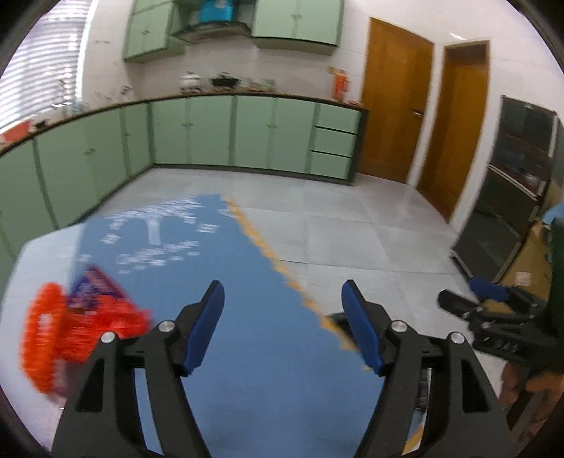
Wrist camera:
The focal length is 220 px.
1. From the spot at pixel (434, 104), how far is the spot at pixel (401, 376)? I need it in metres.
2.93
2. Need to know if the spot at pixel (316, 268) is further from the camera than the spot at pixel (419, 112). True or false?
False.
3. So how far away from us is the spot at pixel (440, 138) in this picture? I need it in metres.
1.96
